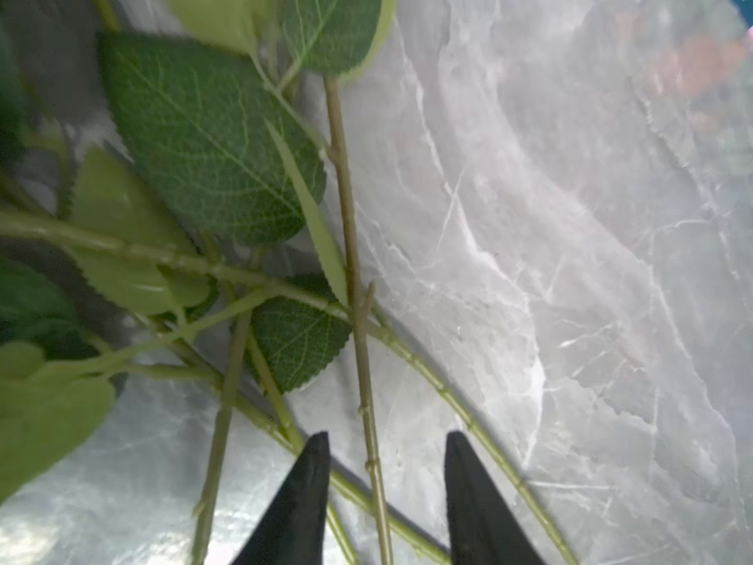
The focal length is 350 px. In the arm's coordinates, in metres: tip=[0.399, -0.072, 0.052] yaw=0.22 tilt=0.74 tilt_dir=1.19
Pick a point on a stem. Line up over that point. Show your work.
Stem: pixel (361, 369)
Going straight down, the gripper lands at: (349, 412)
Error right in the image ≈ 0.001 m
Error up in the image ≈ 0.015 m
Image right, in the arm's axes = (cos(yaw), sin(yaw)) = (cos(0.22), sin(0.22)) = (0.976, 0.218)
Image up, in the arm's axes = (-sin(yaw), cos(yaw)) = (-0.218, 0.976)
Move = error right × image right + error up × image up = 0.001 × (0.976, 0.218) + 0.015 × (-0.218, 0.976) = (-0.002, 0.015) m
Target = tip + move = (0.399, -0.072) + (-0.002, 0.015) = (0.397, -0.057) m
Distance to move = √((-0.002)² + 0.015²) = 0.015 m
Already lined up (within 0.02 m)? 0.015 < 0.02, so yes
